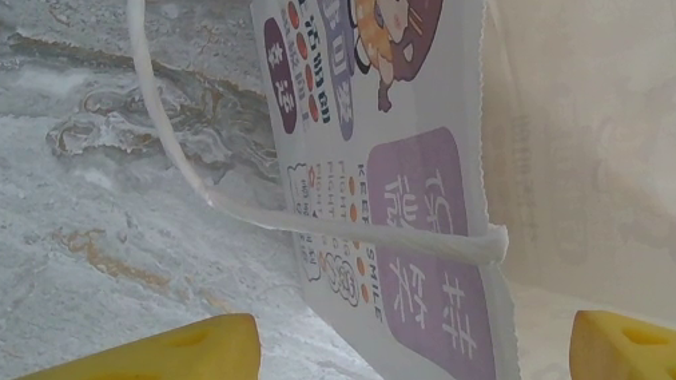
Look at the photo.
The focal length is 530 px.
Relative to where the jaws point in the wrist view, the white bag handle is 1.1 centimeters up.
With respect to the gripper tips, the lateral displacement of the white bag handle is 1.2 centimeters right.
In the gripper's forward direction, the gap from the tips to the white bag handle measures 1.2 centimeters.
